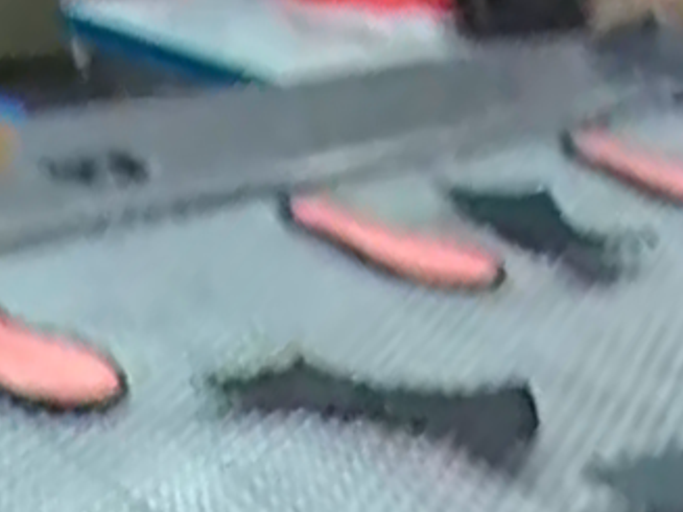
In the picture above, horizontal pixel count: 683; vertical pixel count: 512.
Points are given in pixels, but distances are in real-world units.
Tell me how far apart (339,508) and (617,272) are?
42.9 centimetres

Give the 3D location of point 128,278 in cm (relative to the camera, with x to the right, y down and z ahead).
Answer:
(-15.4, 1.7, 116.8)

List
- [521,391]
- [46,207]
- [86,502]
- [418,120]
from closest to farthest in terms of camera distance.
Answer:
[86,502]
[521,391]
[46,207]
[418,120]

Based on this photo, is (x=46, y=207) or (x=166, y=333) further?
(x=46, y=207)

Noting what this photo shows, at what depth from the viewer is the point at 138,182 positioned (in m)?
1.350

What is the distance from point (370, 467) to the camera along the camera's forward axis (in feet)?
3.051

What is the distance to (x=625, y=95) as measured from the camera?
5.659 ft

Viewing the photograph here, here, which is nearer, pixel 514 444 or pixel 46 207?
pixel 514 444

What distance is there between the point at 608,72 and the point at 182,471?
3.091 ft

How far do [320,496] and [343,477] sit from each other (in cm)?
2.5

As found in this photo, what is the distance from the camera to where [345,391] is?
1.016 m

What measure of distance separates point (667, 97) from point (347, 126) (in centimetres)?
34.4

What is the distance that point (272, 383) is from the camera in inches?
41.98

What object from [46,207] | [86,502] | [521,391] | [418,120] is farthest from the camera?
[418,120]

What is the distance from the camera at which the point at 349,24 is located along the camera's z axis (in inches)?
75.06

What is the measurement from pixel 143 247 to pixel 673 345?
406 millimetres

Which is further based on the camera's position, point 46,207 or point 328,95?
point 328,95

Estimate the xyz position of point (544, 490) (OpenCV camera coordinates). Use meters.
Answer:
(0.116, 0.133, 0.914)

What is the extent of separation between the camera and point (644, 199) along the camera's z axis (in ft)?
4.741

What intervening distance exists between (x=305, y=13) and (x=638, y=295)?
0.880 m

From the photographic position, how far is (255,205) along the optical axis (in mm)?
1359

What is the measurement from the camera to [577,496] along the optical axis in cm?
89.4

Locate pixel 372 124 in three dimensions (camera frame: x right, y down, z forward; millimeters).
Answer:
(34, -142, 1735)
